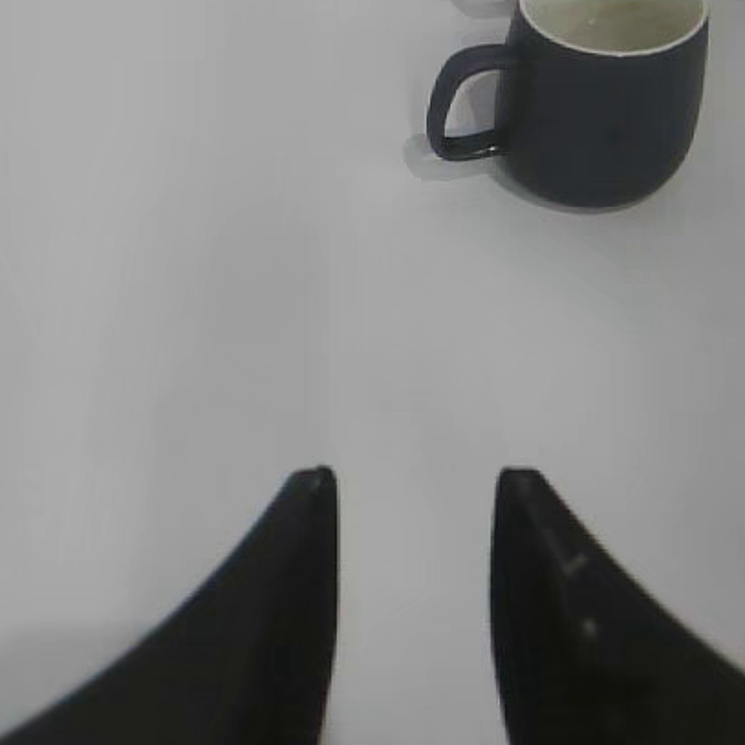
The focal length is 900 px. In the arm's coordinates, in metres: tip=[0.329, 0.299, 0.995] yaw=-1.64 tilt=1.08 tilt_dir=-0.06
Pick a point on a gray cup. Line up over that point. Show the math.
Gray cup: pixel (612, 77)
Going straight down, the gripper lands: below the picture
Error right in the picture ≈ 0.081 m
Error up in the picture ≈ 0.249 m
Picture right, in the arm's axes = (cos(yaw), sin(yaw)) = (cos(-1.64), sin(-1.64)) = (-0.069, -0.998)
Picture up, in the arm's axes = (-sin(yaw), cos(yaw)) = (0.998, -0.069)
Move = error right · picture right + error up · picture up = 0.081 · (-0.069, -0.998) + 0.249 · (0.998, -0.069) = (0.243, -0.098) m
Target = tip + move = (0.329, 0.299) + (0.243, -0.098) = (0.572, 0.201) m
Length of the move = √(0.243² + (-0.098)²) = 0.262 m
Already lined up (within 0.02 m)? 0.262 ≥ 0.02, so no
